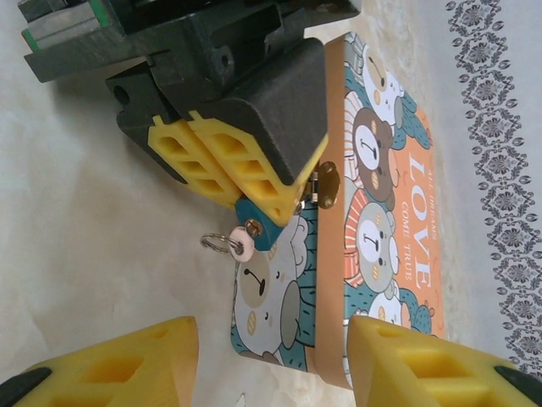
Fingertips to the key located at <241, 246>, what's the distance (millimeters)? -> 51 mm.
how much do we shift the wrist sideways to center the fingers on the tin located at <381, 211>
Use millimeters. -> Close to 56 mm right.
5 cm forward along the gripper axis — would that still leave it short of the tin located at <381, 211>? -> yes
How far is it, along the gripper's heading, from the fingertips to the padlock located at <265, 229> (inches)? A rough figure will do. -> Approximately 2 in.
